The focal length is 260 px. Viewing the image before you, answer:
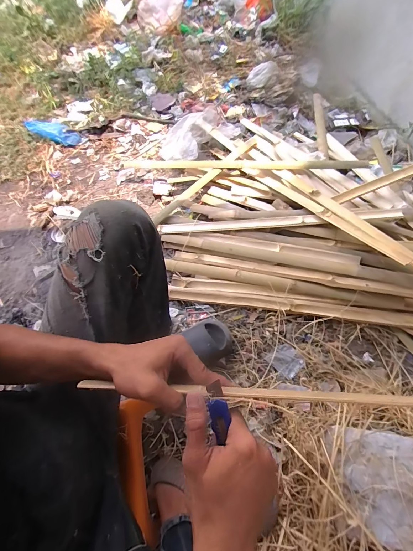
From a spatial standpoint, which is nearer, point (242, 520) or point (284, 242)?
point (242, 520)

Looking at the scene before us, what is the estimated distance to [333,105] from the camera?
136.1 cm

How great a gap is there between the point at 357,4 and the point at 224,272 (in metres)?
1.547

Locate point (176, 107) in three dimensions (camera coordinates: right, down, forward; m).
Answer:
(-0.150, -0.842, 1.290)

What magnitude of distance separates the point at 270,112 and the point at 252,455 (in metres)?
1.501

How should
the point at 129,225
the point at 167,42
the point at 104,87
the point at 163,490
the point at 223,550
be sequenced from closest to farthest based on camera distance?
the point at 223,550, the point at 129,225, the point at 163,490, the point at 104,87, the point at 167,42

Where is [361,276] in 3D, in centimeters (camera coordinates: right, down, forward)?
(44.7, 0.2, 74.2)

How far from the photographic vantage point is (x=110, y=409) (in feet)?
1.398

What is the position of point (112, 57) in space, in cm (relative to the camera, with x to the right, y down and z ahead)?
(-51.2, -118.6, 140.2)

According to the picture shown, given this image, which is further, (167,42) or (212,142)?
(167,42)

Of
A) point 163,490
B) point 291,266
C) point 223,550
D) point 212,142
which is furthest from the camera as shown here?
point 212,142

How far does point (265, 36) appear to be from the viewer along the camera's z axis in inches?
63.24

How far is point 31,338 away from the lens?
0.354 meters

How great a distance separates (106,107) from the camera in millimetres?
1282

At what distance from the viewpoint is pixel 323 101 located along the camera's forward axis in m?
1.334

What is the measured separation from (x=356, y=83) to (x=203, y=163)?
955 mm

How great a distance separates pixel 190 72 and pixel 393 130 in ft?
3.537

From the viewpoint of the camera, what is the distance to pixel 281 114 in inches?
51.26

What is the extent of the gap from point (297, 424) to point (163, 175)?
0.990 metres

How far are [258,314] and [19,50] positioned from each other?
1861 mm

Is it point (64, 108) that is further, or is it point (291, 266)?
point (64, 108)

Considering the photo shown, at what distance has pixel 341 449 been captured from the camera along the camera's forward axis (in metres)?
0.574

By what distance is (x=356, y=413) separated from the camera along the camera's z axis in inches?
25.09
